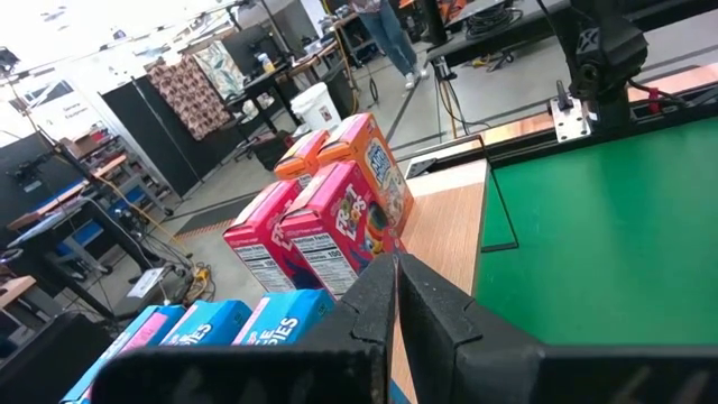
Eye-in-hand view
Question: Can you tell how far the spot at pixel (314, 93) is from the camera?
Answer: about 380 centimeters

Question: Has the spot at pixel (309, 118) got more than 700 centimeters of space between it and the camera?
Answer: no

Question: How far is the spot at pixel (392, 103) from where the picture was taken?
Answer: about 426 centimeters

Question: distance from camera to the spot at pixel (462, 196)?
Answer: about 40 centimeters

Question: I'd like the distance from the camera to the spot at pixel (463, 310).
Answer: about 7 centimeters

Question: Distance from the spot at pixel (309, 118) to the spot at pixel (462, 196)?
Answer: about 362 centimeters

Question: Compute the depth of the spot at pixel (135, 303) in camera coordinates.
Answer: about 285 centimeters

